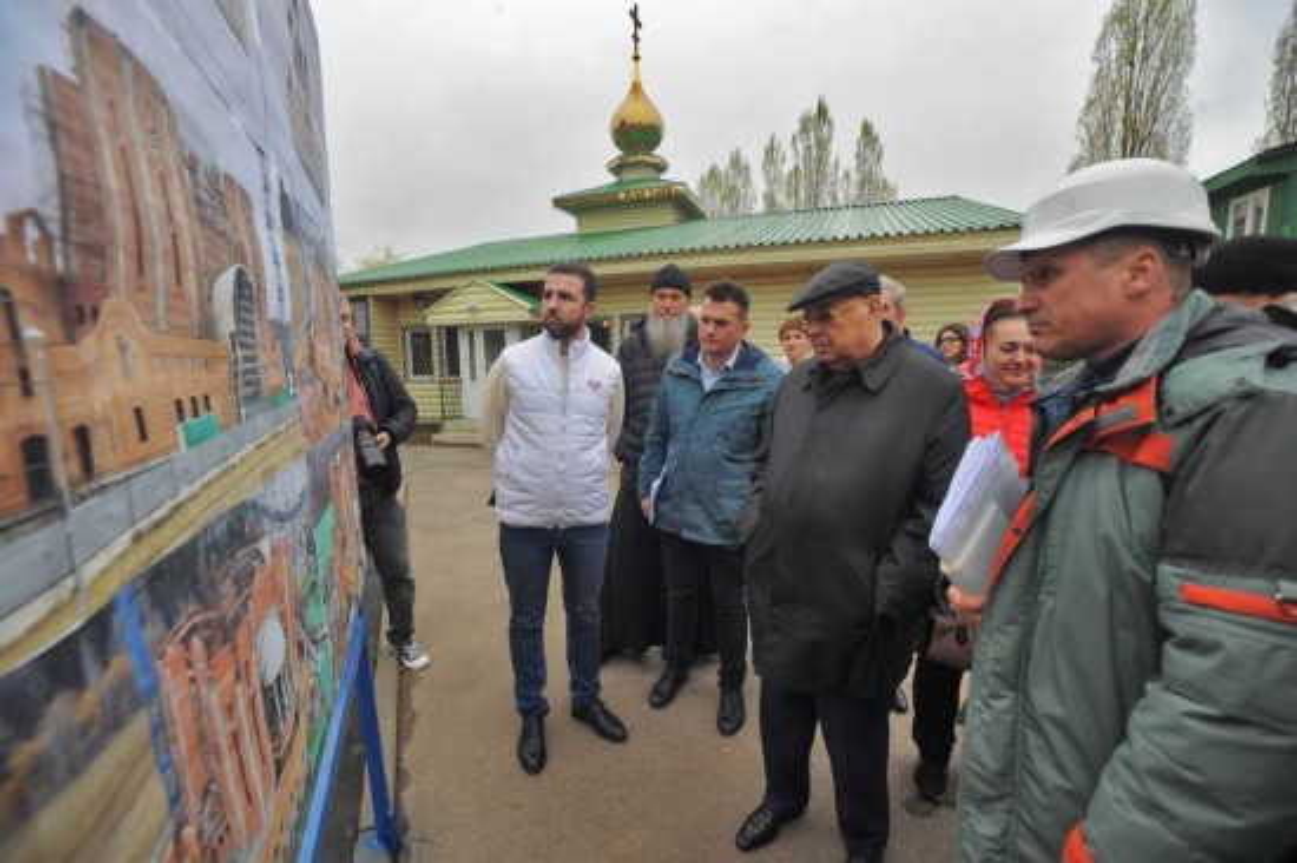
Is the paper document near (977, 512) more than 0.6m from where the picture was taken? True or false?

True.

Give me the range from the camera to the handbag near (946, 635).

Approx. 1.98m.

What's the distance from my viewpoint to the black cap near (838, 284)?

Approx. 1.72m.

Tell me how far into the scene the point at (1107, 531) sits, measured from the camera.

Approx. 1.07m.

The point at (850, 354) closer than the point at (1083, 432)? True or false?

False.

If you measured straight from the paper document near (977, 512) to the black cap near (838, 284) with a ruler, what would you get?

Approx. 0.66m.

